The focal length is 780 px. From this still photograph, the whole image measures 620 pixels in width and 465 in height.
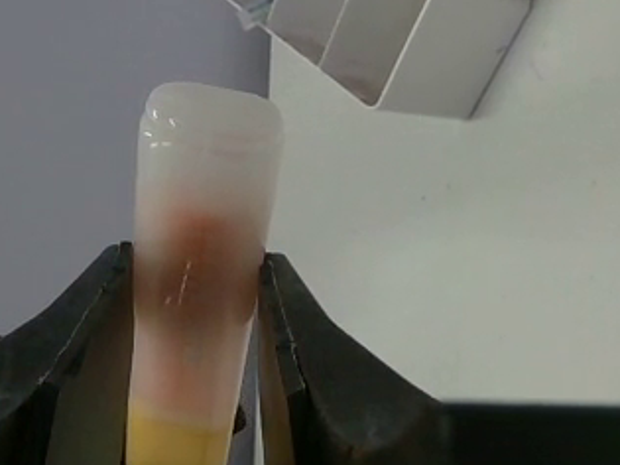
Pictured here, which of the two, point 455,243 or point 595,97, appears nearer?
point 595,97

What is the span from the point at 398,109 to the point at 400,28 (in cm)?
5.6

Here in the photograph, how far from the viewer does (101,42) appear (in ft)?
2.475

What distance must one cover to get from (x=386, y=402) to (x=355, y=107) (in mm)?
565

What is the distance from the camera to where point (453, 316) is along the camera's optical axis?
0.511 m

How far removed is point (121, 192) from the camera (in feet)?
2.480

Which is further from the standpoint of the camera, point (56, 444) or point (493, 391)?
point (493, 391)

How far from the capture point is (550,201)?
1.450 ft

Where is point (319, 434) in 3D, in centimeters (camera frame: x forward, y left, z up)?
(6.8, -0.1, -1.7)

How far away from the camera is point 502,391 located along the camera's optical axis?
46.8 cm

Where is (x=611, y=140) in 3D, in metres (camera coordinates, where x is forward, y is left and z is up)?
(0.408, -0.152, 0.047)

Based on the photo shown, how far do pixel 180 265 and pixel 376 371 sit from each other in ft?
0.181

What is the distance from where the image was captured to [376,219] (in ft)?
1.953

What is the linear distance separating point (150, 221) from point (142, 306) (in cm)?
1.7

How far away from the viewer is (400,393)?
0.083 meters

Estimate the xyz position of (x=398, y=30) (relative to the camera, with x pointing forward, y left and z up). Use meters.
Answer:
(0.493, -0.056, 0.129)

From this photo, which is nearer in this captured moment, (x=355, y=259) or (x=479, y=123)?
(x=479, y=123)

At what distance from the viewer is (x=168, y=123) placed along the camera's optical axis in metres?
0.125

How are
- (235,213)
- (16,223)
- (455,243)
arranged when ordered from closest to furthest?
(235,213) → (455,243) → (16,223)

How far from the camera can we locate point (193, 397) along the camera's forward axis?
15.0 centimetres

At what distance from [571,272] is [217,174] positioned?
0.338 metres

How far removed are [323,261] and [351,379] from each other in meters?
0.578

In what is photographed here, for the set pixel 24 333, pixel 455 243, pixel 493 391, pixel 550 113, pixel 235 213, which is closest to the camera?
pixel 24 333
